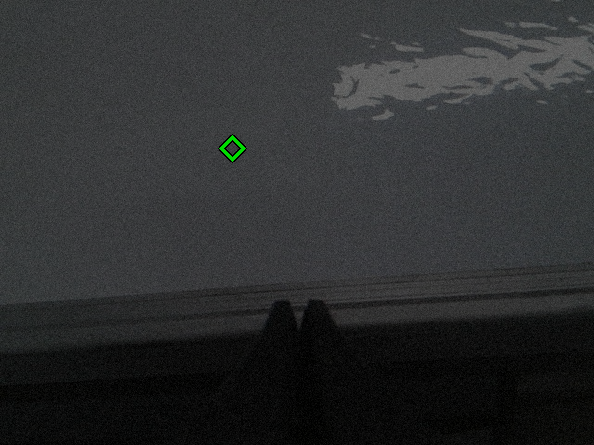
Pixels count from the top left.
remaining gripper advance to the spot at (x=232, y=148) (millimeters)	98
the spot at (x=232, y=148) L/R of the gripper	left
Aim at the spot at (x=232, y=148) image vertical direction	up
